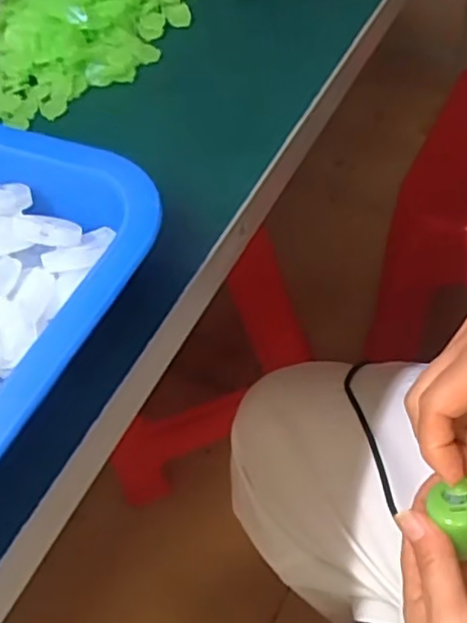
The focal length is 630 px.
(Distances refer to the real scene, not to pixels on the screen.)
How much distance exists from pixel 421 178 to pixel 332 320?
1.982 ft

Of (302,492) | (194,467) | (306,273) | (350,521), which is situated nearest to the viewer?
(350,521)

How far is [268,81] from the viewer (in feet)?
1.22

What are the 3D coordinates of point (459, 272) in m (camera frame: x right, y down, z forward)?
(0.242, -0.040, 0.648)

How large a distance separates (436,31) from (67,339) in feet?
4.85

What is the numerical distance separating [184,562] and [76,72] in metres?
0.75

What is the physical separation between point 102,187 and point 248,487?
33.6 centimetres

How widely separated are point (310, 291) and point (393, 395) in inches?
29.58

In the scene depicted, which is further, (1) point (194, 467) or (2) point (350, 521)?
(1) point (194, 467)

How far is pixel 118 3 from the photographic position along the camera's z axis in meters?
0.40

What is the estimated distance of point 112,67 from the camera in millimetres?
377

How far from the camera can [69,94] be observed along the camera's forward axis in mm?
376

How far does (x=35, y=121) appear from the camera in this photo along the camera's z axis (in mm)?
370

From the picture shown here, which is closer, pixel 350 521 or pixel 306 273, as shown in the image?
pixel 350 521

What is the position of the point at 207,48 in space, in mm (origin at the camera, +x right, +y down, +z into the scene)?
(-11, -149, 392)

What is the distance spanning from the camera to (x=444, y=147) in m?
0.68

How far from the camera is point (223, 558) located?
934mm

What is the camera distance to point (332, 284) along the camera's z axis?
4.061 ft

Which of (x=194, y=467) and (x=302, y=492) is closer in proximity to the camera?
(x=302, y=492)

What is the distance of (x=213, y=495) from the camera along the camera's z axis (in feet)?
3.17

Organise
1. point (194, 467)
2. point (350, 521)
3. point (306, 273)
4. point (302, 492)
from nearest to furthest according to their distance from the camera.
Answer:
point (350, 521) < point (302, 492) < point (194, 467) < point (306, 273)

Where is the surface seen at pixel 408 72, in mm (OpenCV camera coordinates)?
(372, -490, 1334)

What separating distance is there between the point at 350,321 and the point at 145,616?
645 mm
